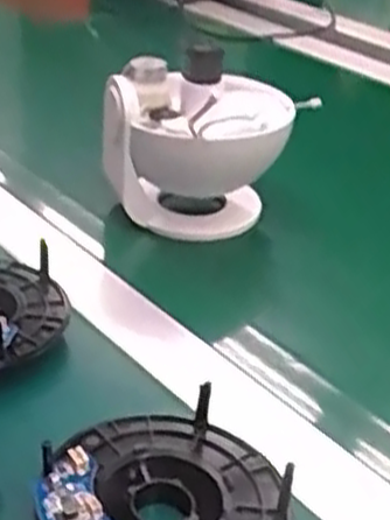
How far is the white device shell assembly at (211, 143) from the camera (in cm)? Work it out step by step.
Opposite edges: (199, 45), (199, 241)
True span: about 13.0 cm
Apparent span = 241 - 45 = 196 px
Focal length: about 890 px
Depth = focal length * true span / apparent span = 890 * 13.0 / 196 = 59.0 cm
